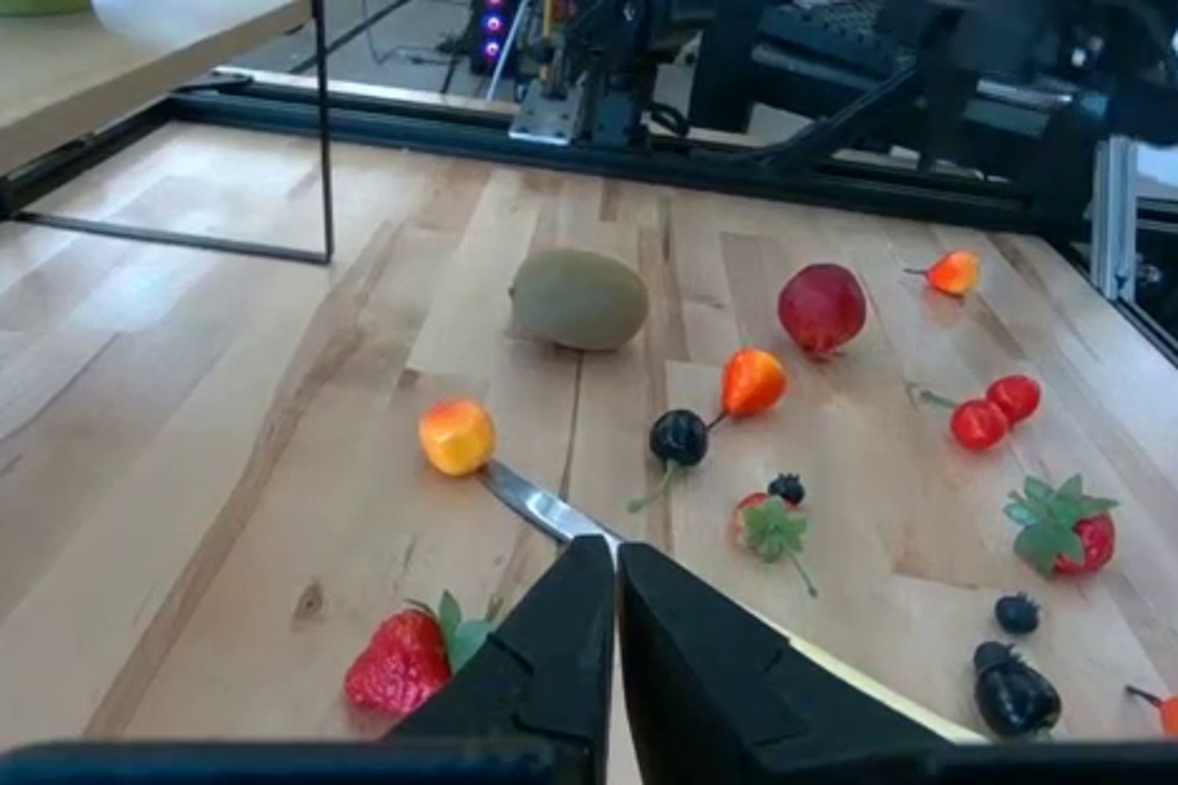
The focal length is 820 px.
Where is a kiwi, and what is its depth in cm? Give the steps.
Pixel: (575, 288)
Edges: (512, 299), (648, 299)
Span in pixels = 648 − 512 = 136 px
Physical span ≈ 7.1 cm
Distance = focal length × physical span / span in pixels = 820 × 7.1 / 136 = 42.8 cm
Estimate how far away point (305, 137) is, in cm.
67.1
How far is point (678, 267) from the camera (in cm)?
53.7
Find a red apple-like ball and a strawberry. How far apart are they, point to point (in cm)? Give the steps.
Red apple-like ball: at (821, 295), depth ≈ 44.2 cm
Strawberry: at (1068, 524), depth ≈ 32.2 cm
Difference in the image plane ≈ 12.5 cm
Depth difference = 44.2 − 32.2 = 12.0 cm
Distance = √(difference in the image plane² + depth difference²) = √(12.5² + 12.0²) = 17.3 cm
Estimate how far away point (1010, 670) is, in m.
0.264
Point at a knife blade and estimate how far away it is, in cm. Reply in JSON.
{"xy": [542, 509], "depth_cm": 32.6}
